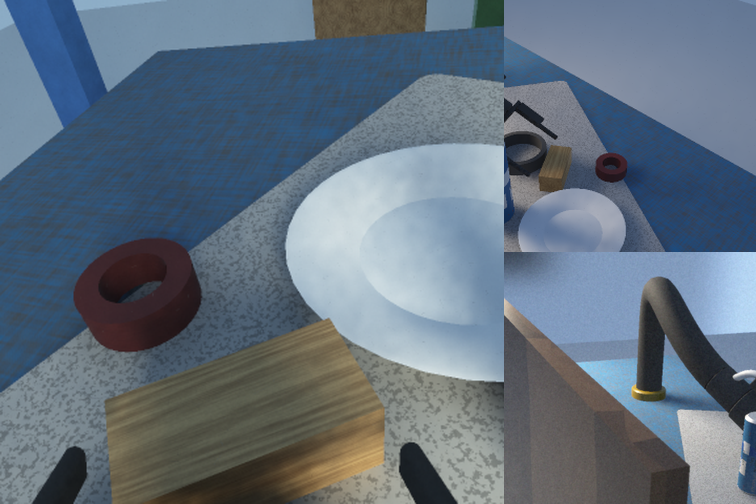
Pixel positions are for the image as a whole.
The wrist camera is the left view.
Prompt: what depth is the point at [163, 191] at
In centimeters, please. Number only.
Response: 30.9

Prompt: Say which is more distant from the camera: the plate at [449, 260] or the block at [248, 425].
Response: plate

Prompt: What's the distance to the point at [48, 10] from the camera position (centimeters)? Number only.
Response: 118.5

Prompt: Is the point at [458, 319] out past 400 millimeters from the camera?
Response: no

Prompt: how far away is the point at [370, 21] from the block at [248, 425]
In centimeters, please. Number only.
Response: 272.0

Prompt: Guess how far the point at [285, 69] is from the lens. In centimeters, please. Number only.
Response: 42.9

